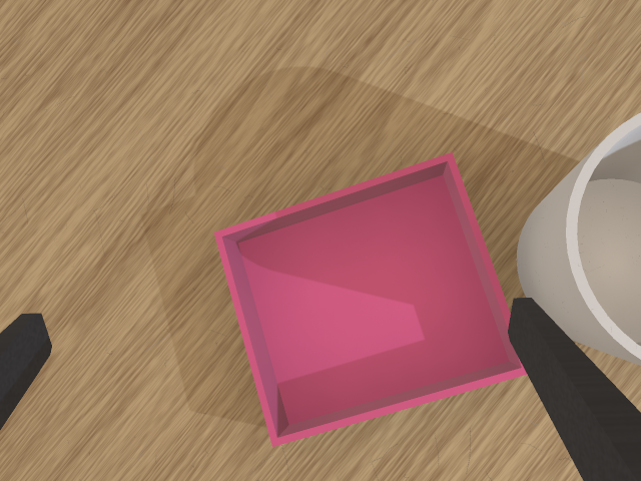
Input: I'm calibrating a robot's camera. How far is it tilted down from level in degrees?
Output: 79
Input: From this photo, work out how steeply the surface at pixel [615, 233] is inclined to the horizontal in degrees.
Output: 0
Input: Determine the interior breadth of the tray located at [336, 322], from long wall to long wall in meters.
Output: 0.100
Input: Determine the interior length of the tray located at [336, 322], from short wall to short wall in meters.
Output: 0.116
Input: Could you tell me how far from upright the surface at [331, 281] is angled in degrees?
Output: 90
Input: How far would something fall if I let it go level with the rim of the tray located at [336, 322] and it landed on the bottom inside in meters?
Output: 0.027
